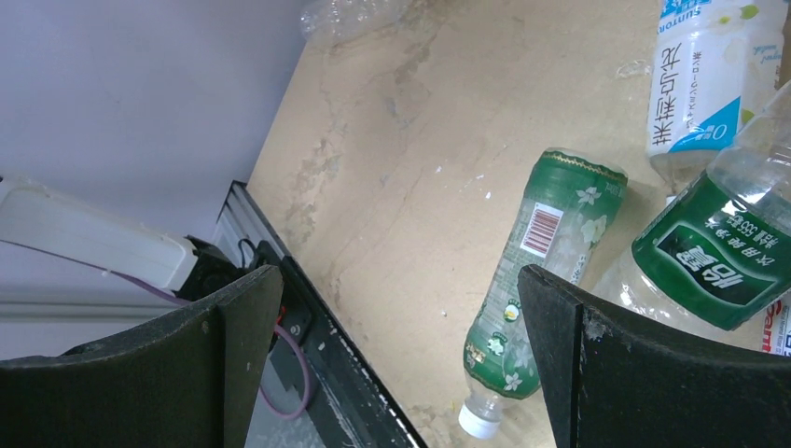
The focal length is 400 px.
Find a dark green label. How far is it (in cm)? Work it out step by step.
Location: (707, 251)
Opposite edges: (681, 304), (750, 213)
Apparent span = √((750 - 681)² + (304 - 213)²) = 114 px
True span ≈ 5.3 cm
Depth = focal length × true span / apparent span = 400 × 5.3 / 114 = 18.6 cm
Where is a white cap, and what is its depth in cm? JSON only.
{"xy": [481, 428], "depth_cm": 29.9}
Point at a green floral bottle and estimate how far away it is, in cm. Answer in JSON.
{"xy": [575, 190], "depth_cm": 26.2}
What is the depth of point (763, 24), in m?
0.215
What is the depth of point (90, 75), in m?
0.571
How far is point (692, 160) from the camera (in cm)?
22.8
